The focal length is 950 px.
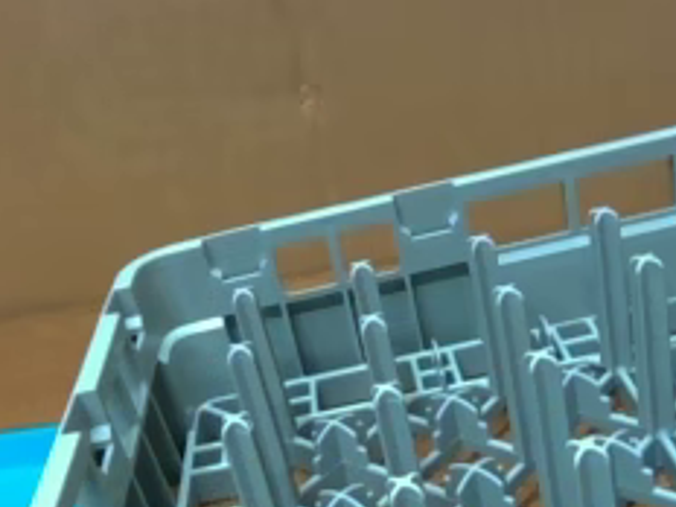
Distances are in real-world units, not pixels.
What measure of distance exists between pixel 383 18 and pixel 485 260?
184 millimetres

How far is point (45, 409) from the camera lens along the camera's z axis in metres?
0.556

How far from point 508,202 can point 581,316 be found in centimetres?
6.6

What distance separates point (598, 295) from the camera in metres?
0.449

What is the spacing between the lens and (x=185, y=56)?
1.957 ft

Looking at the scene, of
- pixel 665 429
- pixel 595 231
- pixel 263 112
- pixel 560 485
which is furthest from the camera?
pixel 263 112

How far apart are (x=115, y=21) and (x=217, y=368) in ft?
0.822

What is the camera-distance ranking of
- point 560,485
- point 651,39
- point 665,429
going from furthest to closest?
1. point 651,39
2. point 665,429
3. point 560,485

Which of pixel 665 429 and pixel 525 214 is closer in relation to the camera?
pixel 665 429

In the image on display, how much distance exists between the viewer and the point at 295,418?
1.477 feet

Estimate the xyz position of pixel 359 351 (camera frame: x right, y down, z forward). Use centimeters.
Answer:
(1.0, 4.9, 47.3)

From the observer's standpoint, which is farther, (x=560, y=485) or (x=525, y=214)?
(x=525, y=214)

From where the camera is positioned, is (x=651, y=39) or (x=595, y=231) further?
(x=651, y=39)

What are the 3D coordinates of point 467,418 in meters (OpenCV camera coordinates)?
(0.055, 0.071, 0.407)

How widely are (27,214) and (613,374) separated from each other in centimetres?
42.7

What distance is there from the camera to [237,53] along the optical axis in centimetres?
59.0

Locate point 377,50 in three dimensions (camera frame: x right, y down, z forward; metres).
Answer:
(0.023, -0.119, 0.573)

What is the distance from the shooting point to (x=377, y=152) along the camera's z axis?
1.969 feet

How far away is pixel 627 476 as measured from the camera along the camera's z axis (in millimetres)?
360

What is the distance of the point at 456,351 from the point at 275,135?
21.2cm

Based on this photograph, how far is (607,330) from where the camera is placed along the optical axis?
0.443 meters

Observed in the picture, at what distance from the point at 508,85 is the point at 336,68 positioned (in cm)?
10.3

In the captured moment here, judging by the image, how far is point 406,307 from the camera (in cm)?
46.6
